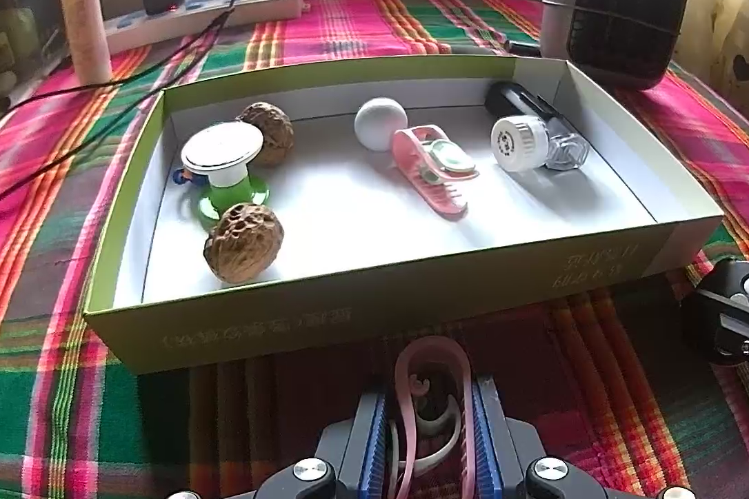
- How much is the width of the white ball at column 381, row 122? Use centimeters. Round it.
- roughly 3 cm
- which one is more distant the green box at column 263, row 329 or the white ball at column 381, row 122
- The white ball is more distant.
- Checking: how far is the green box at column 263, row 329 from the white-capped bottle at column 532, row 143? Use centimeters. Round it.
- Roughly 14 cm in a straight line.
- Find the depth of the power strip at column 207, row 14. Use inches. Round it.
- The power strip at column 207, row 14 sits about 12 in away.
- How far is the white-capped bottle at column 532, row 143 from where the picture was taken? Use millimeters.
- 187 mm from the camera.
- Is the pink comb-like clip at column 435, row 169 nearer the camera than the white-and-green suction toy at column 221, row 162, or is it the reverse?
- The white-and-green suction toy is nearer the lens.
